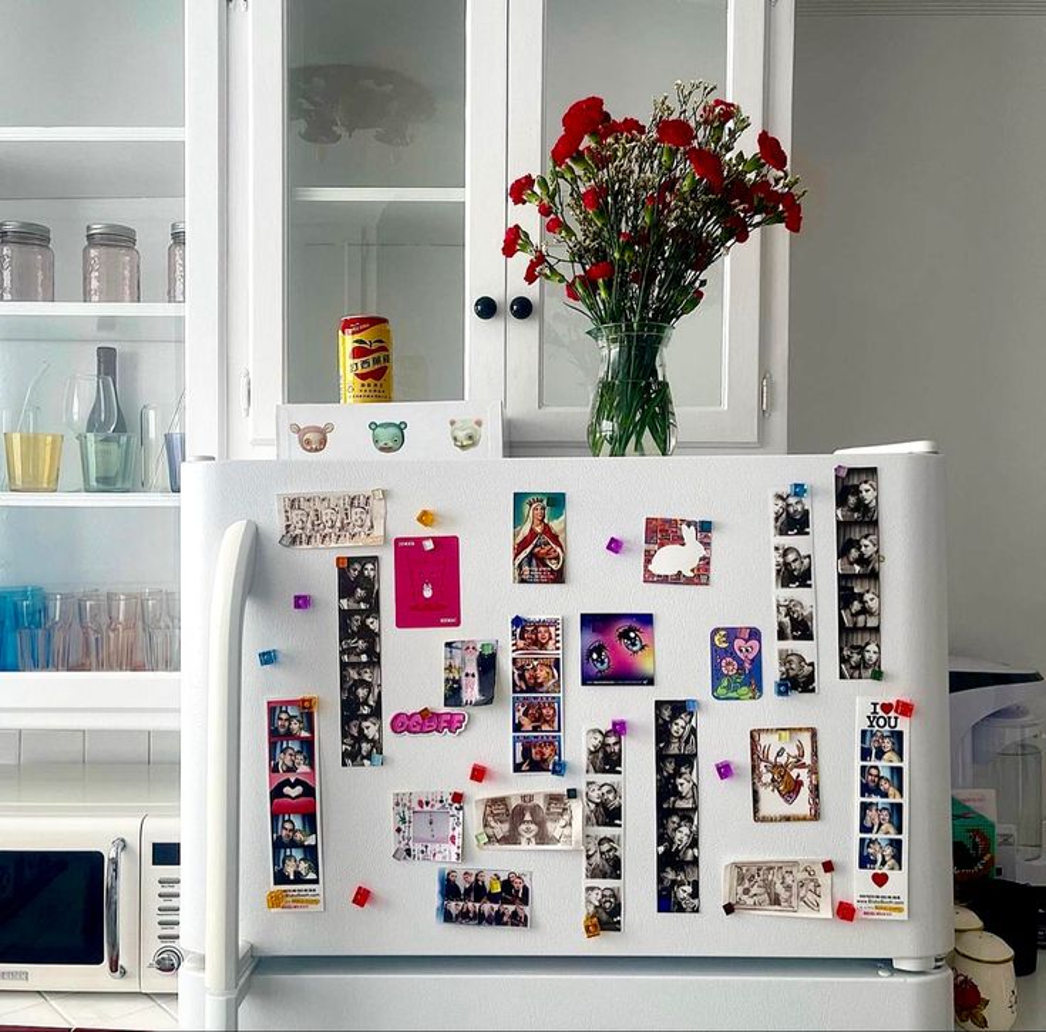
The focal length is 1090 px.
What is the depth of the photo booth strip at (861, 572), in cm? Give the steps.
Edge pixels: (857, 468), (861, 680)
Real size ≈ 20.5 cm
Size in the image = √((861 − 857)² + (680 − 468)²) = 212 px
Distance from the camera = focal length × real size ÷ size in the image = 1090 × 20.5 ÷ 212 = 105.4 cm
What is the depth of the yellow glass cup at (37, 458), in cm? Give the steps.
Edge pixels: (33, 432), (33, 492)
Real size ≈ 9.2 cm
Size in the image = 492 − 432 = 60 px
Distance from the camera = focal length × real size ÷ size in the image = 1090 × 9.2 ÷ 60 = 167.1 cm
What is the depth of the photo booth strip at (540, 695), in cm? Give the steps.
Edge pixels: (537, 618), (536, 774)
Real size ≈ 15.2 cm
Size in the image = √((537 − 536)² + (774 − 618)²) = 156 px
Distance from the camera = focal length × real size ÷ size in the image = 1090 × 15.2 ÷ 156 = 106.2 cm
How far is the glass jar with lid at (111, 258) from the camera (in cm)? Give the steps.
Edge pixels: (111, 223), (111, 303)
Real size ≈ 12.3 cm
Size in the image = 303 − 223 = 80 px
Distance from the camera = focal length × real size ÷ size in the image = 1090 × 12.3 ÷ 80 = 167.6 cm
